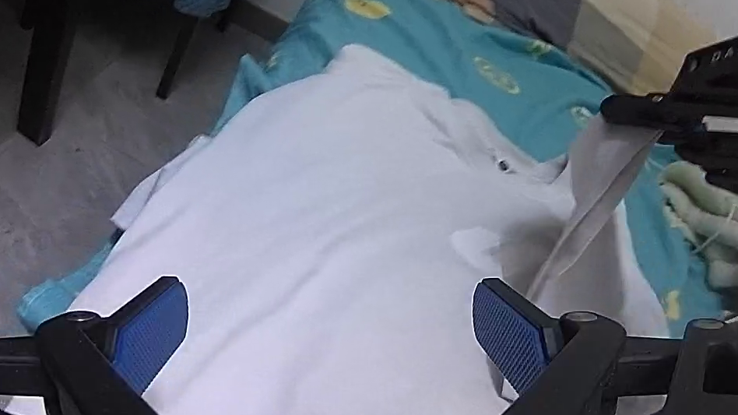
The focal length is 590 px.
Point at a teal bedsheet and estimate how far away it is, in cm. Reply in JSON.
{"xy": [540, 96], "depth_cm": 78.0}
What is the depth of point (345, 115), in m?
0.447
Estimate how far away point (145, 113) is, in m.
1.017
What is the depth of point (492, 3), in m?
0.918
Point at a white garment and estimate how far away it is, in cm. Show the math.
Pixel: (332, 233)
Endpoints: (175, 166), (490, 382)
Apparent size = √((490 − 175)² + (382 − 166)²) = 382 px
Real size ≈ 22.9 cm
Depth = focal length × real size ÷ apparent size = 590 × 22.9 ÷ 382 = 35.4 cm
